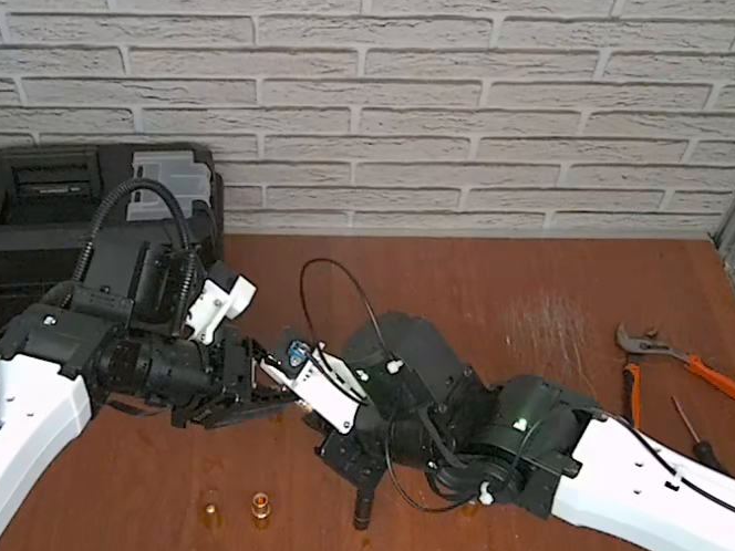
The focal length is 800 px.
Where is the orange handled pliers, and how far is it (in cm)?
(631, 347), 108.9 cm
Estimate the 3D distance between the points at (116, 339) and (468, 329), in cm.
65.1
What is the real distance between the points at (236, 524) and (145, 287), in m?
0.395
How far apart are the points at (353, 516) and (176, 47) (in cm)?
62.8
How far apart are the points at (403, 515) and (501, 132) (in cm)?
55.6
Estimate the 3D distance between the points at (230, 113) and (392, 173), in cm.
25.4
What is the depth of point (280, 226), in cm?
127.4
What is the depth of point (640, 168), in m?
1.180
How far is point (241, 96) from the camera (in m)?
1.091
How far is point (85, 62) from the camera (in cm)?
105.0
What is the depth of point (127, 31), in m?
1.019
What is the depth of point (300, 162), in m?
1.177
